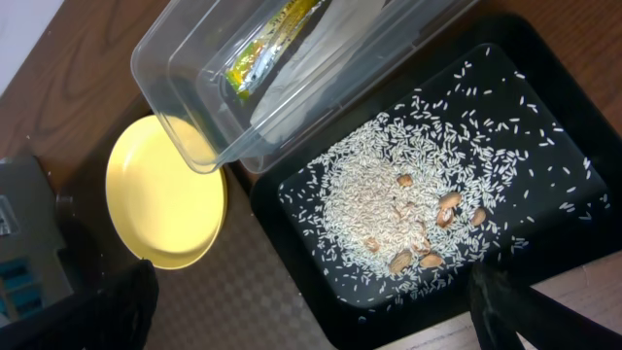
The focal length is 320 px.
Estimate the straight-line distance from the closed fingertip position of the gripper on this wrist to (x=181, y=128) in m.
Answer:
0.215

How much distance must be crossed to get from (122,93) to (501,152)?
17.54 inches

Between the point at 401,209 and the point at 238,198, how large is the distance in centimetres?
17.9

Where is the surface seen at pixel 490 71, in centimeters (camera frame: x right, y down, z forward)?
(15.1, -8.5, 26.0)

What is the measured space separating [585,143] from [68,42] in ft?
2.027

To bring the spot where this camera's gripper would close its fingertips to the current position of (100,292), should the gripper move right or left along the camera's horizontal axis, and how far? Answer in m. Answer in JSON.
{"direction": "left", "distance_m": 0.048}

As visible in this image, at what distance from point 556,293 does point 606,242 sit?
5.4 centimetres

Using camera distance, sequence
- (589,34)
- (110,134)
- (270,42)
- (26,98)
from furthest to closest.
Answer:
(26,98), (110,134), (270,42), (589,34)

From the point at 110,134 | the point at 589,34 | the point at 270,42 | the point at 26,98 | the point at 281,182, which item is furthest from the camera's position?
the point at 26,98

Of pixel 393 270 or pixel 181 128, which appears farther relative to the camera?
pixel 393 270

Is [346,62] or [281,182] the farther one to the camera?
[281,182]

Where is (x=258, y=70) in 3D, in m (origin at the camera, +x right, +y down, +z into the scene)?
(-0.050, -0.102, 0.313)

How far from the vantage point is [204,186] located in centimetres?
37.2

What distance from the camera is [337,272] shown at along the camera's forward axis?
32.3 centimetres

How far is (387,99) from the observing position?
0.955 ft

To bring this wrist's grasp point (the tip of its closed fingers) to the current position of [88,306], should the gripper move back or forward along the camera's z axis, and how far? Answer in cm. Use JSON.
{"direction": "back", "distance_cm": 2.7}

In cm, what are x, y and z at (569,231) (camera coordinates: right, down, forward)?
(20.6, 4.6, 24.7)

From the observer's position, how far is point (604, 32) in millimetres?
232

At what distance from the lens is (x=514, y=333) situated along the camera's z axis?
8.1 centimetres

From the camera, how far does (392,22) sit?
26.3 centimetres

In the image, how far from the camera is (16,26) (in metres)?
0.445

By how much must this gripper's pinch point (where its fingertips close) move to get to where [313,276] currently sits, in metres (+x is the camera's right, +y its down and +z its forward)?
(0.006, 0.073, 0.235)

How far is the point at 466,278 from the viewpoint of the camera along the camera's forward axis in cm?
27.8

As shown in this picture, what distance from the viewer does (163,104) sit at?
0.267 metres

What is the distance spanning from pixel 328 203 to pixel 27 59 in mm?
527

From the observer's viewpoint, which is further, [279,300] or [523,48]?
[279,300]

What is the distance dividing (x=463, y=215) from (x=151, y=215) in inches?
14.34
